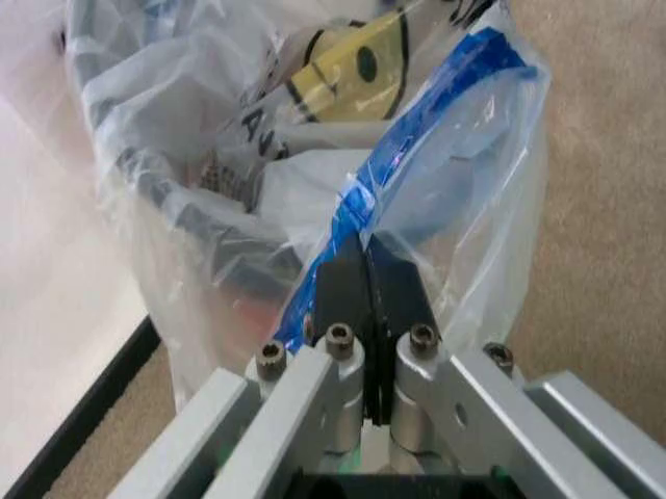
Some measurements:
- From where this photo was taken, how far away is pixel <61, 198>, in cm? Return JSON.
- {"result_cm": 40.1}
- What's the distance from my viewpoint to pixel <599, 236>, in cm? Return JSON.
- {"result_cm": 48.4}
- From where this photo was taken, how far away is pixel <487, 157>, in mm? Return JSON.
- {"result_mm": 134}
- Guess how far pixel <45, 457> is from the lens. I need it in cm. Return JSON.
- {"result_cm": 49.7}
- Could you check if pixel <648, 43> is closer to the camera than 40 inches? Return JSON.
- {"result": true}
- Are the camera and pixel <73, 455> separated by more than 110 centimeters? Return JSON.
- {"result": false}
